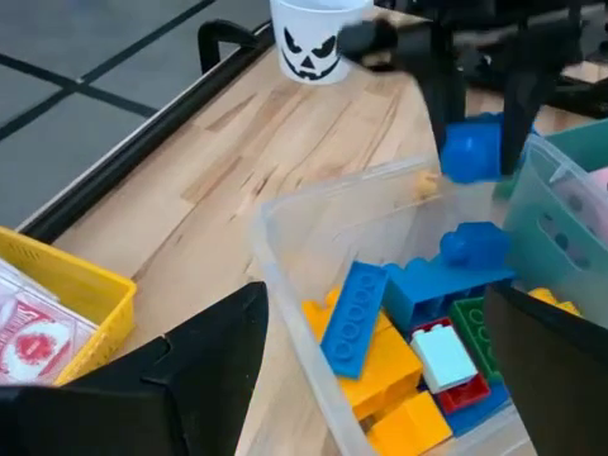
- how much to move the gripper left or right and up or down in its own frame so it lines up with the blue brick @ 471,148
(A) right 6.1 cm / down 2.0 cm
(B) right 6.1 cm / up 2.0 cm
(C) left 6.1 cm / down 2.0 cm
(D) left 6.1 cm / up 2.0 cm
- (B)
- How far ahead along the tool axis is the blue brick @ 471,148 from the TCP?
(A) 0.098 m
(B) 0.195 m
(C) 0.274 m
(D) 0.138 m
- (D)
